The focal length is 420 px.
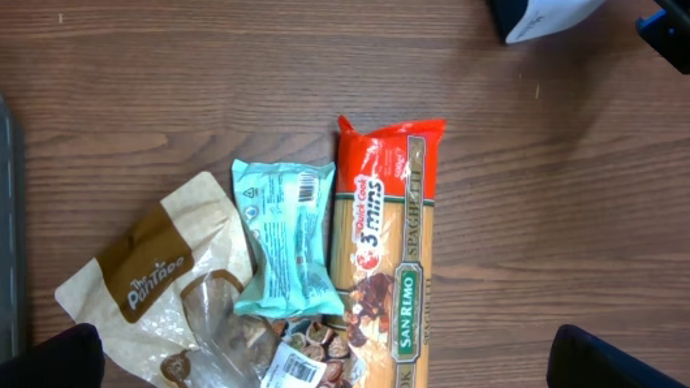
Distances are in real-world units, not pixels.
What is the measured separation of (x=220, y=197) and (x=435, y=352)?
9.08 inches

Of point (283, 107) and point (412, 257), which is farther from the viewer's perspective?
point (283, 107)

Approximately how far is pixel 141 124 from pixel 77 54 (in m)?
0.078

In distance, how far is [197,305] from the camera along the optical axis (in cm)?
30.8

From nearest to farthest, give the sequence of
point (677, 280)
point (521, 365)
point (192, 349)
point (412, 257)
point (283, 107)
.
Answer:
point (192, 349) → point (412, 257) → point (283, 107) → point (521, 365) → point (677, 280)

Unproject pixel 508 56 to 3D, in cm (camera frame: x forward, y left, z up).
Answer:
(41.8, -15.7, 13.3)

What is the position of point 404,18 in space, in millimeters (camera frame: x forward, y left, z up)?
(398, -54, 163)

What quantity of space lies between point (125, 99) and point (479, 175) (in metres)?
0.318

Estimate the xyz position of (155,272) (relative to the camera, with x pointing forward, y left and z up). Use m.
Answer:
(0.303, 0.140, -0.058)

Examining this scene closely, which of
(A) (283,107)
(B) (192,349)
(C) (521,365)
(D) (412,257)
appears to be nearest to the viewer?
(B) (192,349)

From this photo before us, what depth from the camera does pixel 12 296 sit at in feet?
0.906

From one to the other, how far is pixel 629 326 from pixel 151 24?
20.54 inches

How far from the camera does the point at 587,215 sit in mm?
421

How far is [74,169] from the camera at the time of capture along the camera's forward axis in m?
0.326

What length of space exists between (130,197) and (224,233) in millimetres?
87

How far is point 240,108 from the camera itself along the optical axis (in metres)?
0.359

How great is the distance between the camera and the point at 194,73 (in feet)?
1.158

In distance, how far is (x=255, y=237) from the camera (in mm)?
322

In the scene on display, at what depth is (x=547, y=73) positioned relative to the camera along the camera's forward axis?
42.5 centimetres

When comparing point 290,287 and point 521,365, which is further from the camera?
point 521,365

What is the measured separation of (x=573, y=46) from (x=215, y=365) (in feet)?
1.457

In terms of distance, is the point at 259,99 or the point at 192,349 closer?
the point at 192,349

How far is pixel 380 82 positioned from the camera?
388 millimetres
